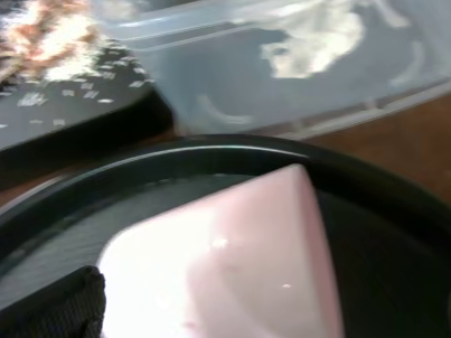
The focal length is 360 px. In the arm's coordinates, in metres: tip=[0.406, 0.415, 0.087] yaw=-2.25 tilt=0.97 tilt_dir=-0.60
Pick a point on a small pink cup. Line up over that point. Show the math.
Small pink cup: at (222, 278)
Spot straight below the gripper: (287, 306)
Gap right in the picture ≈ -0.023 m
Gap up in the picture ≈ 0.010 m
Picture right, in the arm's axes = (cos(yaw), sin(yaw)) = (cos(-2.25), sin(-2.25)) = (-0.628, -0.778)
Picture up, in the arm's axes = (-sin(yaw), cos(yaw)) = (0.778, -0.628)
Move = gap right × picture right + gap up × picture up = -0.023 × (-0.628, -0.778) + 0.010 × (0.778, -0.628) = (0.022, 0.012) m
New position = tip + move = (0.406, 0.415) + (0.022, 0.012) = (0.428, 0.427) m
Length of the move = √(0.022² + 0.012²) = 0.025 m
Lined up already (within 0.02 m)? 0.025 ≥ 0.02, so no
